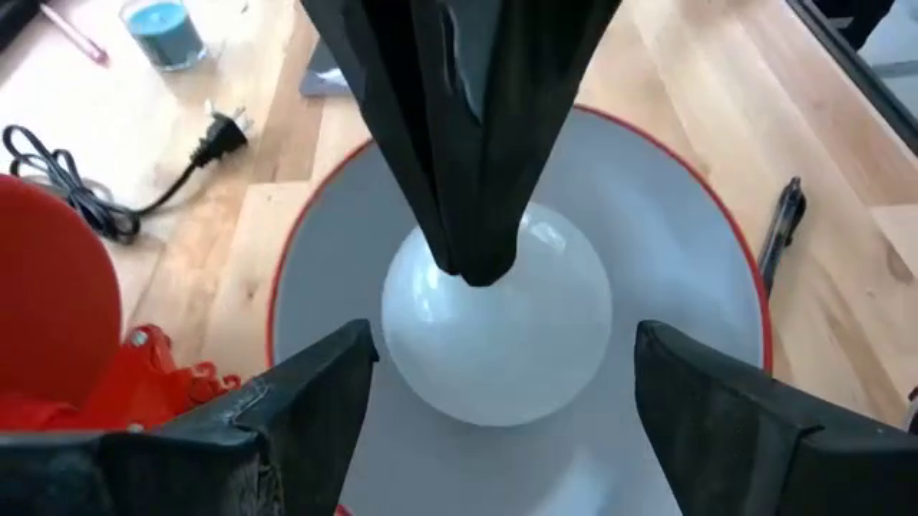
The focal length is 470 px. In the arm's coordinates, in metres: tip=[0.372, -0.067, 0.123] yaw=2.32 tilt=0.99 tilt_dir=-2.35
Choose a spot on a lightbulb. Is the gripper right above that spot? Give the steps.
Lightbulb: at (495, 346)
Where the gripper would land: (505, 342)
Offset right in the image ≈ -0.003 m
Offset up in the image ≈ -0.003 m
Image right, in the arm's axes = (cos(yaw), sin(yaw)) = (cos(2.32), sin(2.32)) = (-0.681, 0.732)
Image up, in the arm's axes = (-sin(yaw), cos(yaw)) = (-0.732, -0.681)
Move = offset right * image right + offset up * image up = -0.003 * (-0.681, 0.732) + (-0.003) * (-0.732, -0.681) = (0.004, 0.000) m
Target = tip + move = (0.372, -0.067) + (0.004, 0.000) = (0.376, -0.067) m
Length of the move = sqrt(0.004^2 + 0.000^2) = 0.004 m
Lined up (within 0.02 m)? 0.004 < 0.02, so yes
